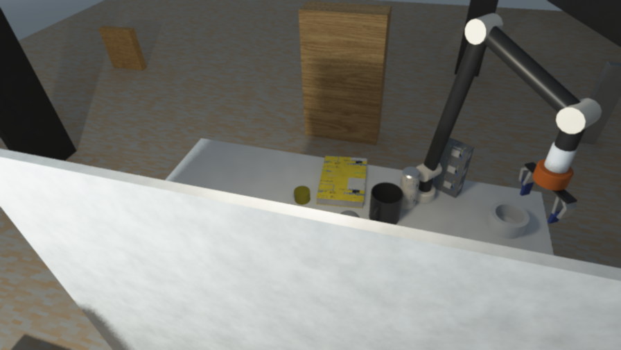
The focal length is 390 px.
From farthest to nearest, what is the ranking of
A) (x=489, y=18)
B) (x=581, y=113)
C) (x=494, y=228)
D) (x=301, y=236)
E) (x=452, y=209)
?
1. (x=452, y=209)
2. (x=494, y=228)
3. (x=489, y=18)
4. (x=581, y=113)
5. (x=301, y=236)

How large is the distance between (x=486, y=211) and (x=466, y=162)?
17.2 cm

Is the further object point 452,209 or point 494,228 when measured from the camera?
point 452,209

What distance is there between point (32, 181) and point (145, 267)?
10.31 inches

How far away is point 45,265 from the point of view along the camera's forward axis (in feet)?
6.744

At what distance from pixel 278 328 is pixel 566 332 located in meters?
0.507

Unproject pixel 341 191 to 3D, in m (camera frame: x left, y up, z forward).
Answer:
(-0.097, -0.051, 1.232)

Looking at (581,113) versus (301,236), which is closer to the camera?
(301,236)

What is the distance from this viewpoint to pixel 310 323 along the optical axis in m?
0.754

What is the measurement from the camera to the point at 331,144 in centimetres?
277.2

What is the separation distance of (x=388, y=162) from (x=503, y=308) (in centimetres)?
207.6

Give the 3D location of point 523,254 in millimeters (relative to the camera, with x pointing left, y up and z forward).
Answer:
(-272, -101, 500)

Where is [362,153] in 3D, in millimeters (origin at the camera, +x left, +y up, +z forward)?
(-354, 150, 2688)

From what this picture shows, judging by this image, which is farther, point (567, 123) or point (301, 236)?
point (567, 123)

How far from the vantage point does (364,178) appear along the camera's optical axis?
1.275m

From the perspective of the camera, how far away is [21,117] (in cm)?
238.6

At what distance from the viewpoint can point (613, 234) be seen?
81.97 inches

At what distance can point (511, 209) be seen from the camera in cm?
114.1

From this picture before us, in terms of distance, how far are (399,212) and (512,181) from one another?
1623 millimetres

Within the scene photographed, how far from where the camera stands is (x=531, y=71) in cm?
77.7

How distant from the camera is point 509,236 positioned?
3.597 ft

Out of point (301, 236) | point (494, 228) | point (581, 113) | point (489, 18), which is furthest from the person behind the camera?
point (494, 228)

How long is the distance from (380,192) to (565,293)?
2.260ft
